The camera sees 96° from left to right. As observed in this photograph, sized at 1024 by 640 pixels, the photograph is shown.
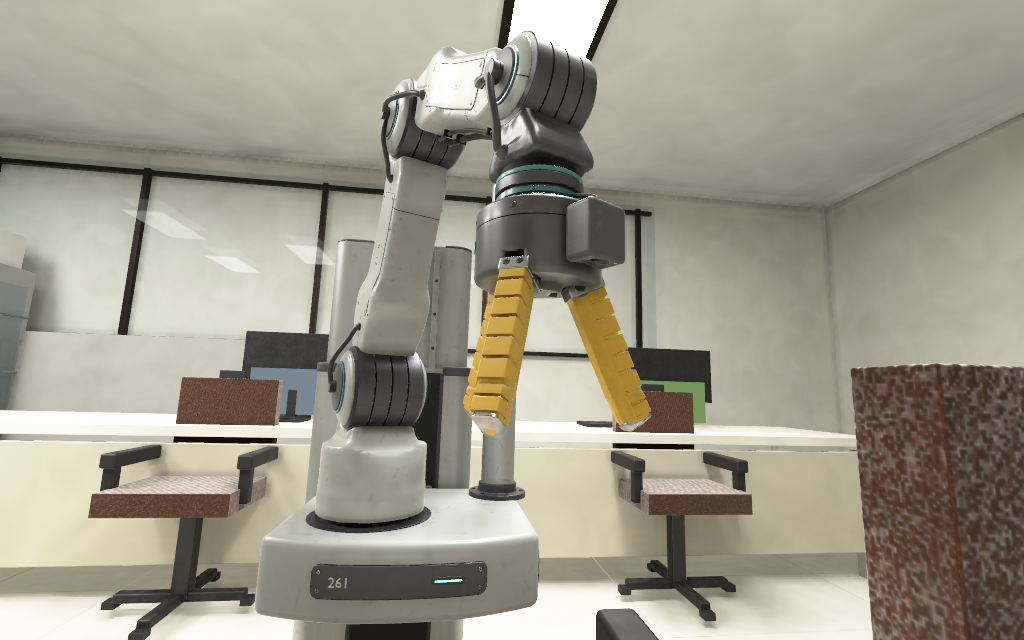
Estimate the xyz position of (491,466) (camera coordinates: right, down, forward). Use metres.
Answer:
(-0.032, 0.227, 0.714)

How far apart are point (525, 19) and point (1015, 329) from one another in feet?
13.660

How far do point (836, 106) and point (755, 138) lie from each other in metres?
0.586

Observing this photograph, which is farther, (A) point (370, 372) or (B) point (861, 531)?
(B) point (861, 531)

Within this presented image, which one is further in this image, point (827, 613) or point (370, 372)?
point (827, 613)

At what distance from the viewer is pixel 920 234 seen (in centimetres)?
416.4

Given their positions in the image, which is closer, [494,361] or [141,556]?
[494,361]

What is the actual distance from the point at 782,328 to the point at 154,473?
5433 mm

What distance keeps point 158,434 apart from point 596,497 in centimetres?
215.1

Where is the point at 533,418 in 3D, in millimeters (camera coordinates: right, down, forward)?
(209, 958, 4476)

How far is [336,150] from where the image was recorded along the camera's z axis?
4295 millimetres

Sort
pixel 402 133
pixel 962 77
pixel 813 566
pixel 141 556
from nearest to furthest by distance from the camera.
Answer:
pixel 402 133
pixel 141 556
pixel 813 566
pixel 962 77

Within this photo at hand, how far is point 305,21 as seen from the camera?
9.129ft

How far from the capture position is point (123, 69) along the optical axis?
326.1cm

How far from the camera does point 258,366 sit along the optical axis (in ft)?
8.704

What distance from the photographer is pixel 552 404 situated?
14.834 feet

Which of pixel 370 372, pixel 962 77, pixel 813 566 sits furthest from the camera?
pixel 962 77

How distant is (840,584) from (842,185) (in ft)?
12.832

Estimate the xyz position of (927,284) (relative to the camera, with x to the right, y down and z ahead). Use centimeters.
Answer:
(368.5, -31.5, 408.0)

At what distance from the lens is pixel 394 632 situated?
726 mm

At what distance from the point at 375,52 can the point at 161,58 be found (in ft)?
4.917

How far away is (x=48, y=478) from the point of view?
208.0 cm

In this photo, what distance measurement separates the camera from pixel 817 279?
5.126 m
